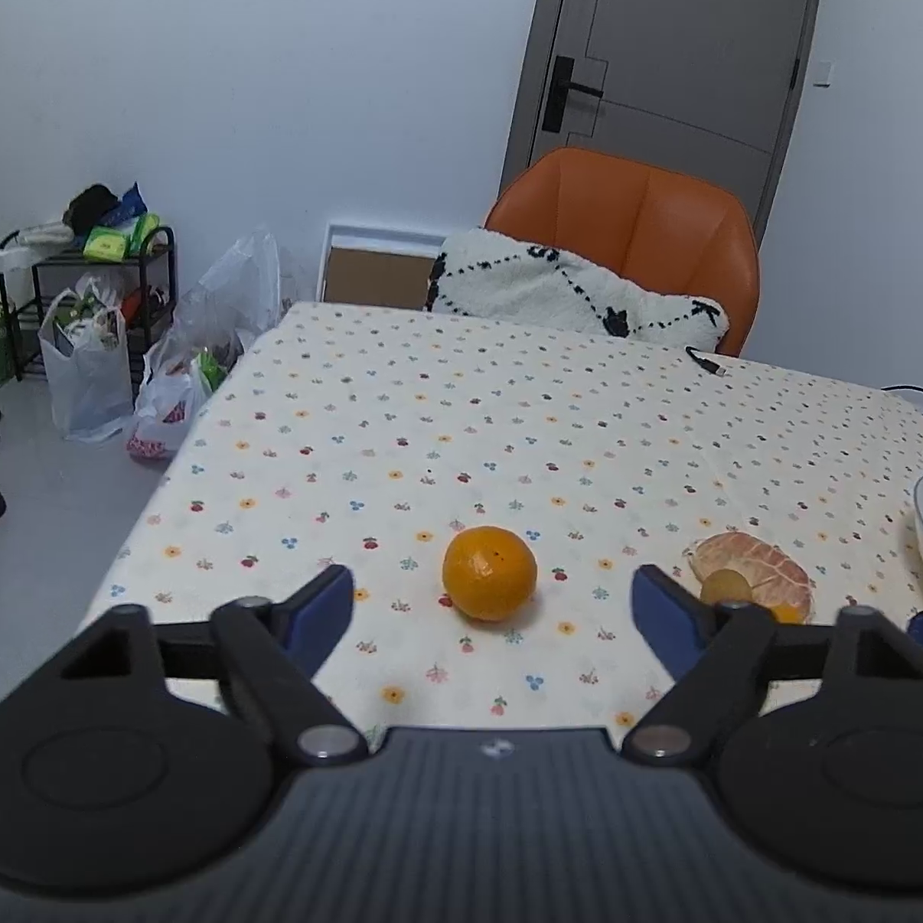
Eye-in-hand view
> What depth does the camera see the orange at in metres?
0.213 m
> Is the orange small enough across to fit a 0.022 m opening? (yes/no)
No
